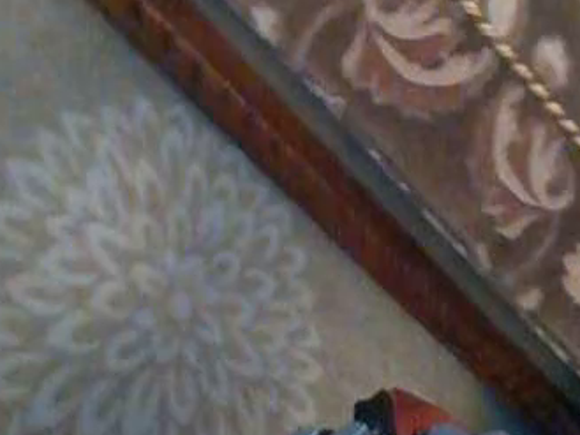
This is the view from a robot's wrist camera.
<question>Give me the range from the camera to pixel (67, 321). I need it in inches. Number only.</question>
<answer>25.8</answer>
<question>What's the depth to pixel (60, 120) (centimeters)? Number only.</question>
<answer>72.9</answer>
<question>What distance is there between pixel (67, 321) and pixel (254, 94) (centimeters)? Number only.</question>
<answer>29.0</answer>
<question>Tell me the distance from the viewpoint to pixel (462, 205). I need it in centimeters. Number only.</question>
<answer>61.4</answer>
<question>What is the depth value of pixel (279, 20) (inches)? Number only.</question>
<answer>21.7</answer>
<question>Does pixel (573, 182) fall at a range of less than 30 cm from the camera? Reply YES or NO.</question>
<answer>NO</answer>
